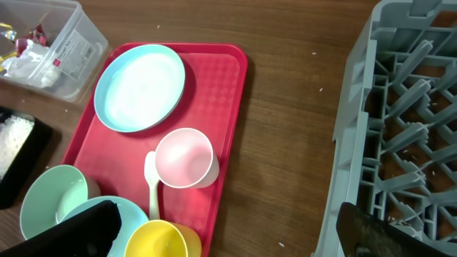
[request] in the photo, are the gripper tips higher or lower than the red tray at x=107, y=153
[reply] lower
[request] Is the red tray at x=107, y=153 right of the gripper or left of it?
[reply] left
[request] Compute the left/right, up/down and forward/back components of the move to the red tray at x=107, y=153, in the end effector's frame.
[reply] left 8.4 in, down 5.5 in, forward 11.0 in
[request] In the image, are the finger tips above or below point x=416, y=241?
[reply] above
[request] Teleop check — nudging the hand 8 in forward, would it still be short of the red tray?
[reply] yes
